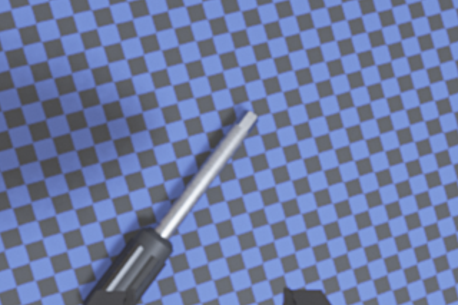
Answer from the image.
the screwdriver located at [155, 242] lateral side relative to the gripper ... left
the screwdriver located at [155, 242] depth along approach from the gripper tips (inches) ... 4.2
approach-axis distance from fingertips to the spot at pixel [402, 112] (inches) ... 6.8
